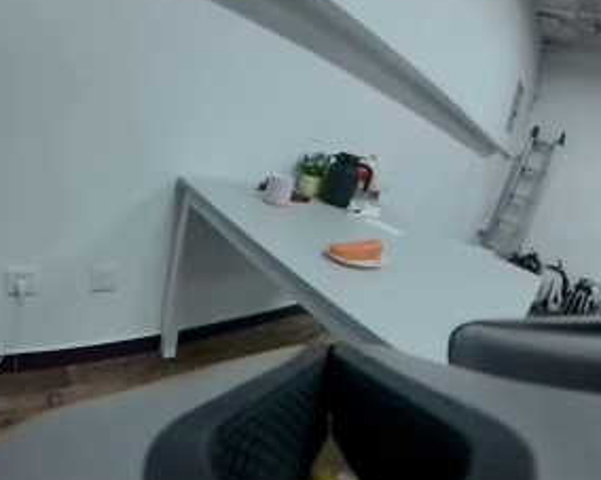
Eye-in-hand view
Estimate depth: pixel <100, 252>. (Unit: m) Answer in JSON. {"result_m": 0.951}
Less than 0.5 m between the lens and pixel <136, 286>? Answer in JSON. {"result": false}
